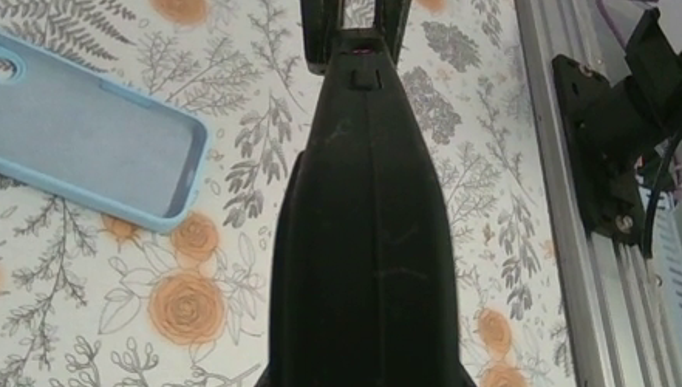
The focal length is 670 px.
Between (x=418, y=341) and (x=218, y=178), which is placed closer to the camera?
(x=418, y=341)

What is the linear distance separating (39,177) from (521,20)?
1.730 ft

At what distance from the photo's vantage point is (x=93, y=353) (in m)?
0.31

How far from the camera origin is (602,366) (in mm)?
470

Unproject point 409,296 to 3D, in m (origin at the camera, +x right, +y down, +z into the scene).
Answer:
(0.006, 0.009, 0.063)

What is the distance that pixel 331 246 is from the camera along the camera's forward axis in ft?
0.21

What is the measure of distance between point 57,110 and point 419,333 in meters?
0.34

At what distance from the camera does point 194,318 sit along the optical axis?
0.34m

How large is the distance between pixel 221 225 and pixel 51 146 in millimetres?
99

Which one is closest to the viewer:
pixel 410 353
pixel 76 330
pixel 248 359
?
pixel 410 353

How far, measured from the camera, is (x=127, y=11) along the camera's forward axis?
0.42 meters

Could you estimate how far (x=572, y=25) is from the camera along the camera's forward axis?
712 millimetres

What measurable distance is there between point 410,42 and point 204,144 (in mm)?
241

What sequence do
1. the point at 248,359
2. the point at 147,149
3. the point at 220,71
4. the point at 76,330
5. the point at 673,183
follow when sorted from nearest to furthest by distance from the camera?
1. the point at 76,330
2. the point at 248,359
3. the point at 147,149
4. the point at 220,71
5. the point at 673,183

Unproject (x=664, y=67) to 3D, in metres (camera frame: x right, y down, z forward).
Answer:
(0.247, -0.096, 0.500)

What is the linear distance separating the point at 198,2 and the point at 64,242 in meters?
0.20

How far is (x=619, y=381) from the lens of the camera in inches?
18.57

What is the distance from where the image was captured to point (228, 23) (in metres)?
0.46

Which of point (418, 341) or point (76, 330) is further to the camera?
point (76, 330)

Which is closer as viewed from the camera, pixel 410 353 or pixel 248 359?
pixel 410 353

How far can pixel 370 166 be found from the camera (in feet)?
0.23

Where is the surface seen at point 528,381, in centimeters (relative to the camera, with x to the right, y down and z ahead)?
(11.9, 11.8, 43.5)

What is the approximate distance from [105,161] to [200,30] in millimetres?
129
